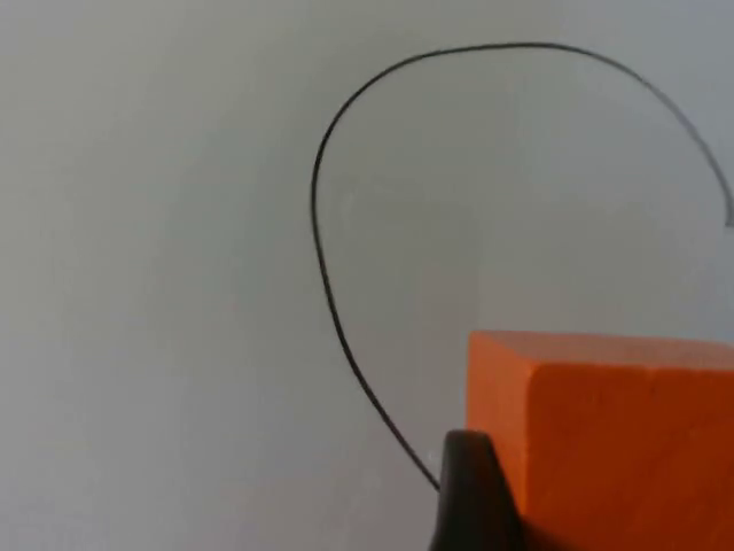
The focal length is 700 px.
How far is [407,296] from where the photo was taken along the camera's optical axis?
18.8cm

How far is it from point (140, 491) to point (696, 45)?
190 millimetres

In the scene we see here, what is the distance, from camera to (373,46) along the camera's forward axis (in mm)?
182

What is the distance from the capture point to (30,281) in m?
0.19

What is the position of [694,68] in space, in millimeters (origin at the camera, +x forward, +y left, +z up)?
(183, -85, 59)

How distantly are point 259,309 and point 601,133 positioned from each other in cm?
10.2

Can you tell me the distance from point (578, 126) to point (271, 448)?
11.9cm

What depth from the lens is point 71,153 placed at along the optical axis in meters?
0.19

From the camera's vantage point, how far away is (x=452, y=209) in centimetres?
18.6

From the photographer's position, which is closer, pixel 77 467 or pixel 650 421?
pixel 650 421

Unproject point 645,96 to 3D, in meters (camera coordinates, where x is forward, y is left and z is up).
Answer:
(0.183, -0.073, 0.052)

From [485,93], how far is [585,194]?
37 millimetres

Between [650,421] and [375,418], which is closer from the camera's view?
[650,421]

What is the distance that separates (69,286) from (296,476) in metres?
0.08

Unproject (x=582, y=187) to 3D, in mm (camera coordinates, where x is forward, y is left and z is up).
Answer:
(185, -57, 29)

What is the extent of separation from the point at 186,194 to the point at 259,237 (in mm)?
22

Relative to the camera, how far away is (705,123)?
185mm

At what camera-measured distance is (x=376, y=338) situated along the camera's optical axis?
0.620ft

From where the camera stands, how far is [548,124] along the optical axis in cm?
18.4

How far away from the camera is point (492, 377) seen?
119mm

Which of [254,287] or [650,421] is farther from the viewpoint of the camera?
[254,287]
